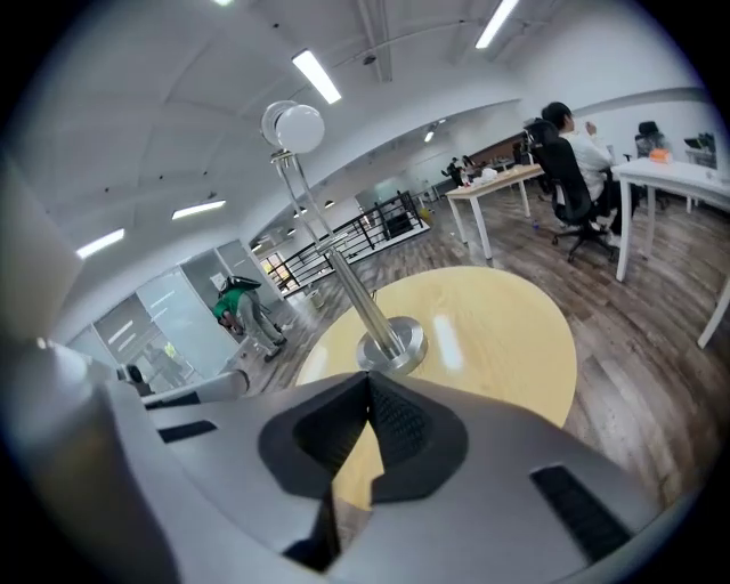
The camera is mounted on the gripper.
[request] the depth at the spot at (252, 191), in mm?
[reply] 3740
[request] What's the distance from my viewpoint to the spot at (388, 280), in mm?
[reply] 2476
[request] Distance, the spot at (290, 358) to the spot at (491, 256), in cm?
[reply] 263.5
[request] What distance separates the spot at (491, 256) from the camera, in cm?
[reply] 161.6
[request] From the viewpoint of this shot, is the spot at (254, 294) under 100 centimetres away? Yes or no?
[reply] No.
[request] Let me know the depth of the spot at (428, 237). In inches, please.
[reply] 125.2
